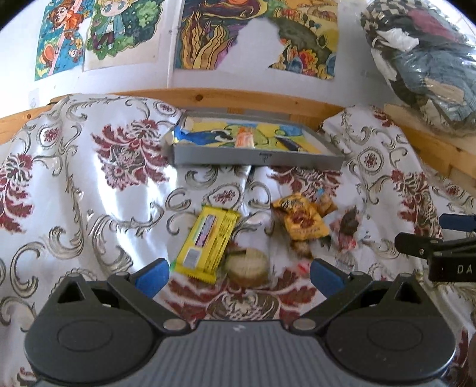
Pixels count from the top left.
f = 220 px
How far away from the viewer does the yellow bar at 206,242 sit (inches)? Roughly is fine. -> Approx. 11 inches
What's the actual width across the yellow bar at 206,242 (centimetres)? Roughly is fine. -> Approx. 5 centimetres
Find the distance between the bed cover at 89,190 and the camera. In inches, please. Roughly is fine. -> Approx. 10 inches
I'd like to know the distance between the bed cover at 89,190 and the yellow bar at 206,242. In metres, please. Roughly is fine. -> Approx. 0.17 metres
